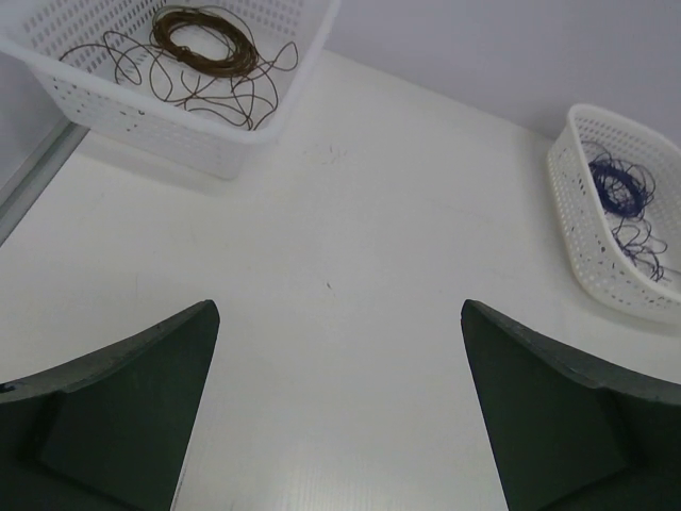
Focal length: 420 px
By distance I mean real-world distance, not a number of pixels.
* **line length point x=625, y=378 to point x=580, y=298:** 53.6 cm
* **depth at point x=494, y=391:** 12.1 cm
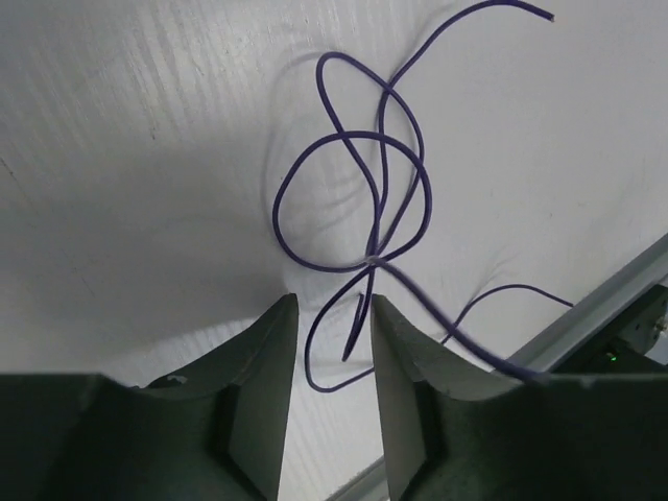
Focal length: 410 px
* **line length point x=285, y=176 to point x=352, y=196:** 2.9 cm
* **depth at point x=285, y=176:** 13.5 cm
